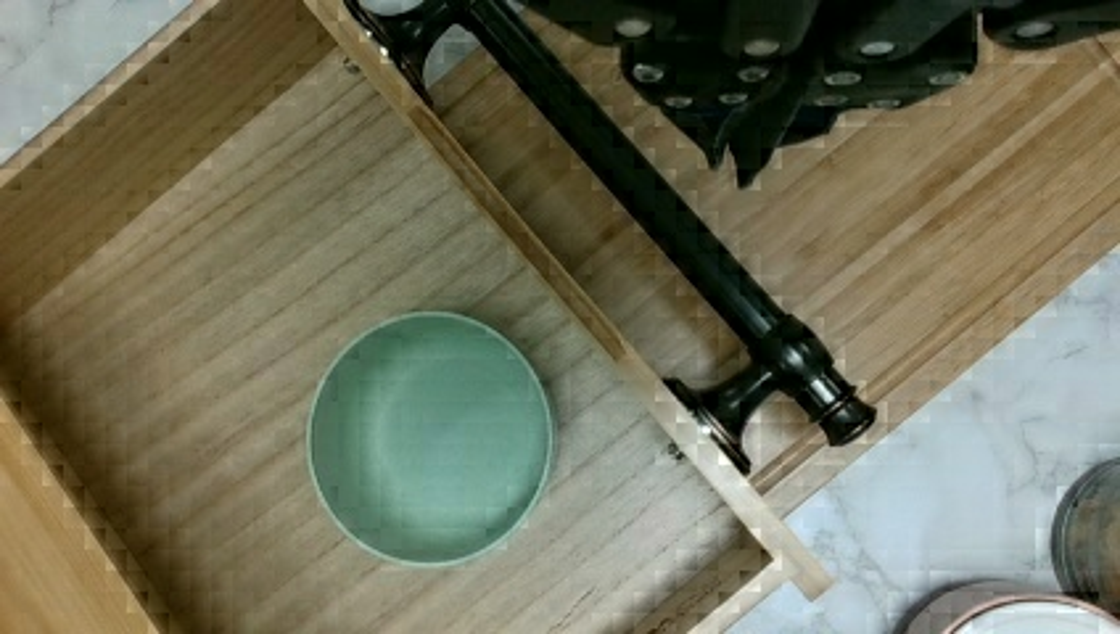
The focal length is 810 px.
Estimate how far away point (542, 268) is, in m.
0.335
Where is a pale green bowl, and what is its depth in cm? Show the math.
Location: (431, 439)
Endpoints: (321, 494), (539, 385)
Size in pixels = √((539 - 321)² + (494 - 385)²) = 244 px
Real size ≈ 11.2 cm
Depth = focal length · real size / size in pixels = 810 · 11.2 / 244 = 37.2 cm
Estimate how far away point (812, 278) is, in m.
0.415
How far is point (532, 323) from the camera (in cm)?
41.4
